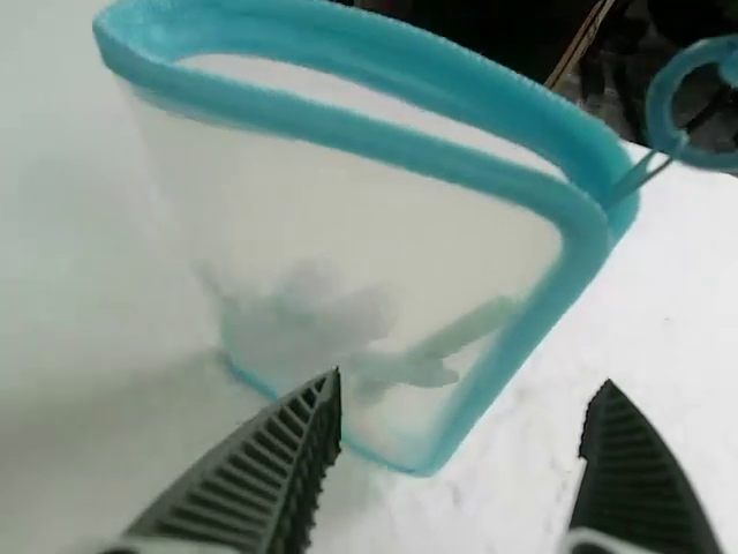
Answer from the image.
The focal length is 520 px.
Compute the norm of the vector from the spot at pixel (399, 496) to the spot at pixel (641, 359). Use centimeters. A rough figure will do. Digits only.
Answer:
20
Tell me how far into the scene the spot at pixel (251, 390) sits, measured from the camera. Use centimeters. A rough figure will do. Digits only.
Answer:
29
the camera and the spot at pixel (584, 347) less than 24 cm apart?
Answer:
no
